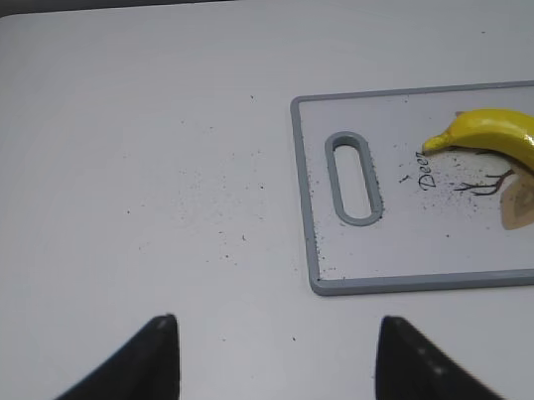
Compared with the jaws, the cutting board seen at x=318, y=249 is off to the right.
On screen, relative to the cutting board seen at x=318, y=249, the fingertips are lower.
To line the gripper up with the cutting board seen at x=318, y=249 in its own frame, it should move 1.4 in to the right and 3.3 in down.
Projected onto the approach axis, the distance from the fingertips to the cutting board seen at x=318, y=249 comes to 10.2 in.
